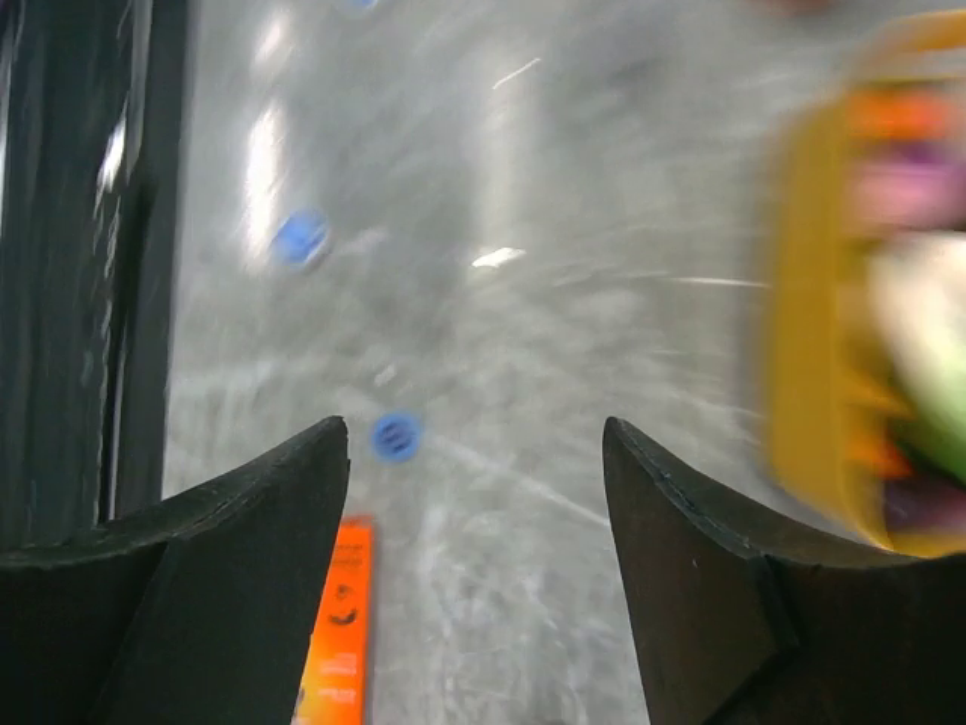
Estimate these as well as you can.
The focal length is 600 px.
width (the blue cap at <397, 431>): 3cm
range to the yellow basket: 34cm
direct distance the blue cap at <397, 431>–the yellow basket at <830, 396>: 26cm
